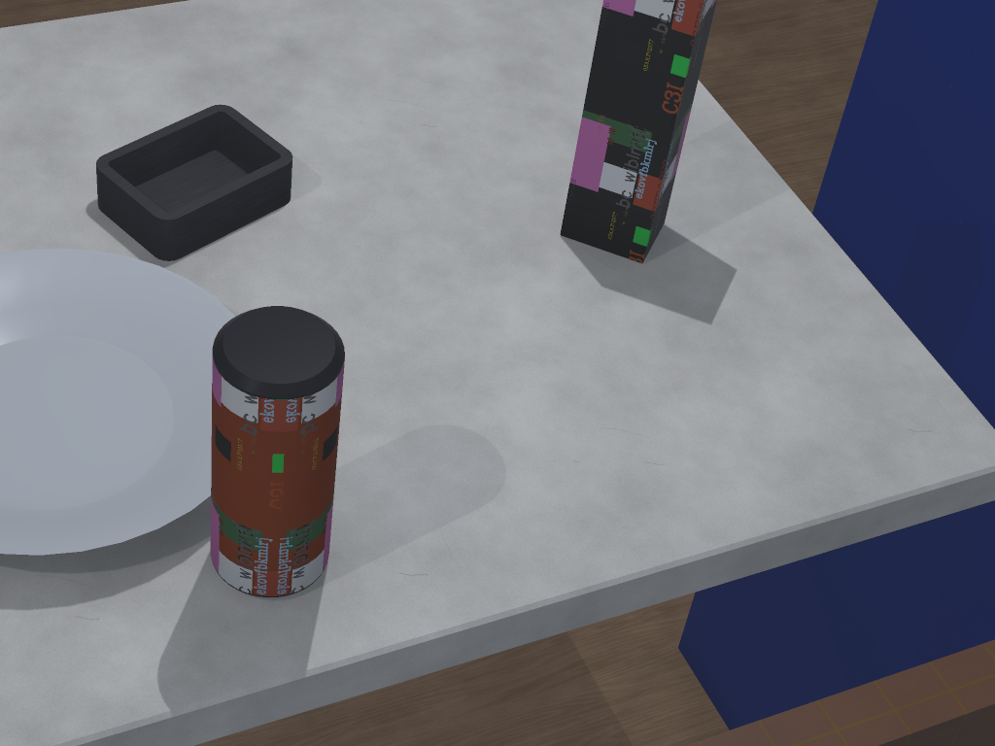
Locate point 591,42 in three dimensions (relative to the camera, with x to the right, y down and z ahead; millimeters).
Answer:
(59, -209, 1143)

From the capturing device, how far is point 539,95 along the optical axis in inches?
43.12

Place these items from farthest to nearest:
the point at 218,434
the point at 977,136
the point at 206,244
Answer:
the point at 977,136
the point at 206,244
the point at 218,434

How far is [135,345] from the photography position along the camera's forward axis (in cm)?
89.6

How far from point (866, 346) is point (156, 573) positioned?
1.309ft

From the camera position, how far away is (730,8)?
2.935 m

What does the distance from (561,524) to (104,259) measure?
268mm

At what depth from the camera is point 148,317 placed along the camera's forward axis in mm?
902

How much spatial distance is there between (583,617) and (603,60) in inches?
11.16

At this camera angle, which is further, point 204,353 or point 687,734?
point 687,734

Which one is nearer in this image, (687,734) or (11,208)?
(11,208)

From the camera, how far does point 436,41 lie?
3.686ft

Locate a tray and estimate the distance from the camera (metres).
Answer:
[193,182], 0.995 metres

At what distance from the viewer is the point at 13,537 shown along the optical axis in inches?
30.99

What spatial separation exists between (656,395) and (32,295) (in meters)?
0.318

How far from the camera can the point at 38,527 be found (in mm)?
801

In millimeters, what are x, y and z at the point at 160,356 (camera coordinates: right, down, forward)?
(-166, -8, 891)

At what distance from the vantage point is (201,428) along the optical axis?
85.6 centimetres
